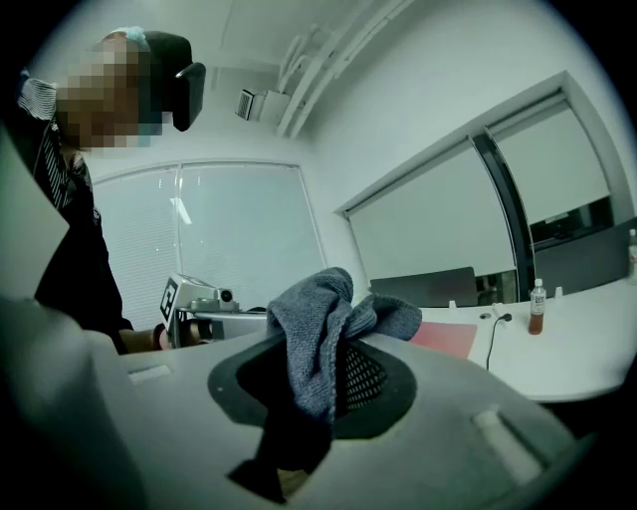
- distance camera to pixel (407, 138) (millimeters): 759
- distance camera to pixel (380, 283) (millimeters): 1131
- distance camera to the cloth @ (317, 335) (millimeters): 81
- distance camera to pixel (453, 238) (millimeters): 777
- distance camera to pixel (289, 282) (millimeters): 1123
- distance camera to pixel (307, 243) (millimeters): 1282
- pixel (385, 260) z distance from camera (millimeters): 1241
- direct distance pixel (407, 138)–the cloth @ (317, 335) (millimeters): 1188
